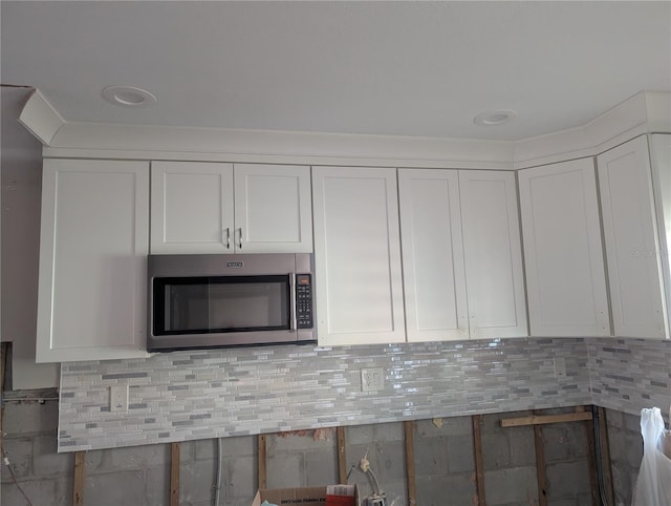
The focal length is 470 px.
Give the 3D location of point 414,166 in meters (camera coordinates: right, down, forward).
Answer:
(0.37, -0.40, 2.19)

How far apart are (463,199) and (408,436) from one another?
1.17 m

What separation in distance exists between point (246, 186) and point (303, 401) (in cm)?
104

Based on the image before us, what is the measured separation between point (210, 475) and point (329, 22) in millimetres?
1911

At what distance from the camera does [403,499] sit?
2.25 m

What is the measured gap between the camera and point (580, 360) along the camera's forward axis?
2.53m

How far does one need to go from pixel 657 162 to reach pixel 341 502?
70.8 inches

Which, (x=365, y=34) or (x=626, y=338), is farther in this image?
(x=626, y=338)

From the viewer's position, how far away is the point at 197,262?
6.23ft

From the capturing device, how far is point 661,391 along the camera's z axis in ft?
6.90

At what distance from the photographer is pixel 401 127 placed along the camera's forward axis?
2043mm

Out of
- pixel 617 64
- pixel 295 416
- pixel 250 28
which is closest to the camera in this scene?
pixel 250 28

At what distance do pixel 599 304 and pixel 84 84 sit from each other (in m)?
2.20

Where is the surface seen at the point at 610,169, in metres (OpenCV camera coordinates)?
(1.18, -0.36, 2.01)

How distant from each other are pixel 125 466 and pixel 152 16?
6.00ft

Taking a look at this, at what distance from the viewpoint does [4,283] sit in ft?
7.12

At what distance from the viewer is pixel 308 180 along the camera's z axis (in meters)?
2.09

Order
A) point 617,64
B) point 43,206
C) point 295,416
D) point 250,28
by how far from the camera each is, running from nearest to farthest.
point 250,28, point 617,64, point 43,206, point 295,416

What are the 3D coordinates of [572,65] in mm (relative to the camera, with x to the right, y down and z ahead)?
(790, -623, 1561)

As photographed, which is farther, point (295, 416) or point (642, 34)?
point (295, 416)

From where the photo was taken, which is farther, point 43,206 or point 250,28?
point 43,206

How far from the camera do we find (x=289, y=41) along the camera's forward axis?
1.37m

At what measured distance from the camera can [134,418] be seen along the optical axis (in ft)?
6.83
